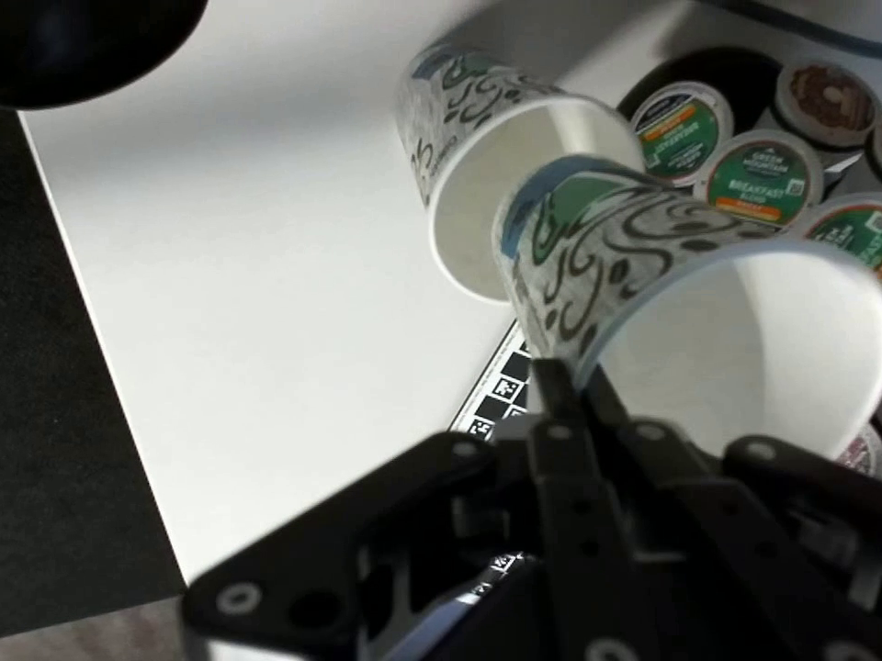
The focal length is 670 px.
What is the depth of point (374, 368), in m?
0.447
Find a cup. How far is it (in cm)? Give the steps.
Pixel: (728, 319)
Edges: (493, 242), (881, 393)
Size in pixels = sqrt((881 - 493)**2 + (393 - 242)**2) = 416 px
Actual size ~ 11.8 cm
Depth = focal length * actual size / size in pixels = 670 * 11.8 / 416 = 19.0 cm
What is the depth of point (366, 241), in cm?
38.5
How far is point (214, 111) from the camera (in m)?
0.315
